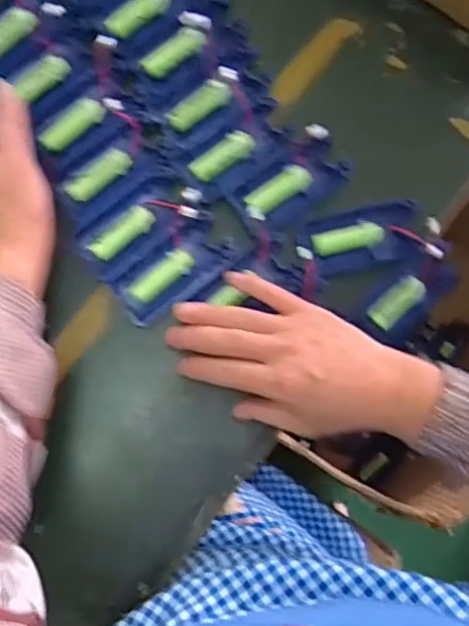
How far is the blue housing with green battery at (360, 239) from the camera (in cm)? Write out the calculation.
Opposite edges: (296, 247), (416, 216)
Real size: about 9.1 cm
Apparent size = sqrt((416 - 296)^2 + (247 - 216)^2) = 124 px
Focal length: about 610 px
Depth = focal length * real size / apparent size = 610 * 9.1 / 124 = 44.8 cm
